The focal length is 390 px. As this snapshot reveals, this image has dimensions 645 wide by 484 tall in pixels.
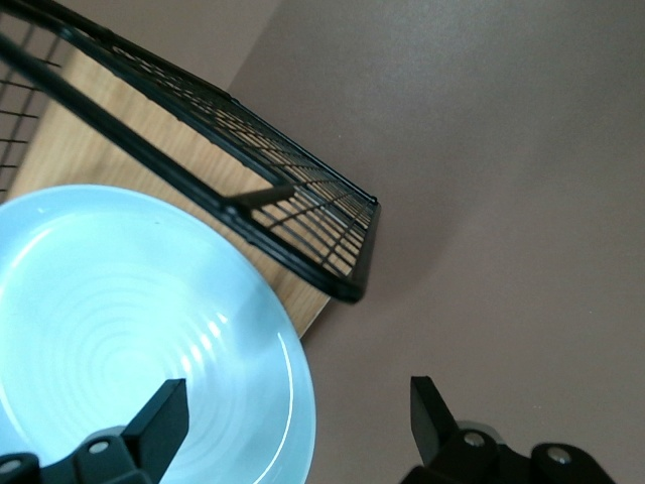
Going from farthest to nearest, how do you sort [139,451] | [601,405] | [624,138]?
1. [601,405]
2. [624,138]
3. [139,451]

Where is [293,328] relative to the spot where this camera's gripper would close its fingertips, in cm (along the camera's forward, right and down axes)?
(-0.6, -0.2, -2.6)

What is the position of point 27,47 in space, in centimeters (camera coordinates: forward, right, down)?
(33.8, -26.0, -17.1)

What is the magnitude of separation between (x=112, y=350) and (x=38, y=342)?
3.8cm

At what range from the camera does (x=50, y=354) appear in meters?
0.186

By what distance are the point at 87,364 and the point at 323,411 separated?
0.230 meters

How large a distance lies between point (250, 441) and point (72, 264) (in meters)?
0.114

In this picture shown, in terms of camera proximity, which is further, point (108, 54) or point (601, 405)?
point (601, 405)

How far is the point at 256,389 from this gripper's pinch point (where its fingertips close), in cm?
2.1

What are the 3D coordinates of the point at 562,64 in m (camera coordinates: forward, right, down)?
(0.278, 0.171, -0.129)

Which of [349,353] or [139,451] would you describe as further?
[349,353]

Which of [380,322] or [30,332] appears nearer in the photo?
[30,332]

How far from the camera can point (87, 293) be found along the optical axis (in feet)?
0.582

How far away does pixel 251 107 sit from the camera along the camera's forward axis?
1.045 feet

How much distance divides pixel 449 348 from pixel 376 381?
0.233ft

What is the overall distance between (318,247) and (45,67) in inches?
3.04

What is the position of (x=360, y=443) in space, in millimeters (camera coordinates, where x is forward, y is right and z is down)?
(359, 33, 185)

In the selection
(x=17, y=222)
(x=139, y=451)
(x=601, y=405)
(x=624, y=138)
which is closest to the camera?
(x=139, y=451)

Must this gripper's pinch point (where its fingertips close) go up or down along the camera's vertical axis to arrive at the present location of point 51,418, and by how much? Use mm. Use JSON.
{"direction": "down", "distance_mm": 28}

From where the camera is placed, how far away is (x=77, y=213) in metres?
0.165

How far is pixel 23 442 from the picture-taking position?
19.4cm

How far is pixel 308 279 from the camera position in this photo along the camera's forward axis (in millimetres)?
72

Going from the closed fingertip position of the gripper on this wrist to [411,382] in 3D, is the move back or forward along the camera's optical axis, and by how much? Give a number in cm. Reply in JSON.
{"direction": "back", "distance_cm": 2.0}

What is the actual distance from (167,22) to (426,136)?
23.0 cm

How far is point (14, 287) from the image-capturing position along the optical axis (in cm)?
18.0

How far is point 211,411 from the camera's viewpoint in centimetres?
17.9

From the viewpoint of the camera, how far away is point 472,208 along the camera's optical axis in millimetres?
306
